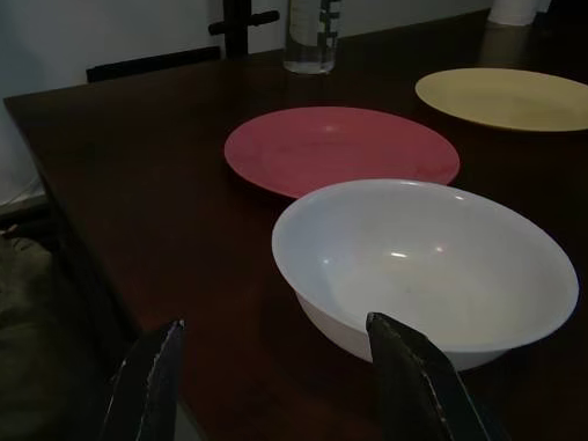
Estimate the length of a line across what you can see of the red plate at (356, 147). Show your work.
Real size ~ 20.8 cm
Edges: (226, 159), (446, 140)
Size in pixels = sqrt((446 - 226)**2 + (159 - 140)**2) = 221 px
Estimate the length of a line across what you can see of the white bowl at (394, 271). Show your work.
Real size ~ 14.9 cm
Edges: (274, 259), (577, 290)
Size in pixels = sqrt((577 - 274)**2 + (290 - 259)**2) = 305 px
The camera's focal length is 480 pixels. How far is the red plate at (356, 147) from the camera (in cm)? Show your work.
Depth = focal length * real size / size in pixels = 480 * 20.8 / 221 = 45.2 cm
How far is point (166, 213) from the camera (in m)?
0.382
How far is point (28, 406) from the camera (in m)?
0.757
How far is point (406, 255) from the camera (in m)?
0.302
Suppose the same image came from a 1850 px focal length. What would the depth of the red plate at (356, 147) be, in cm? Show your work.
Depth = focal length * real size / size in pixels = 1850 * 20.8 / 221 = 174.1 cm
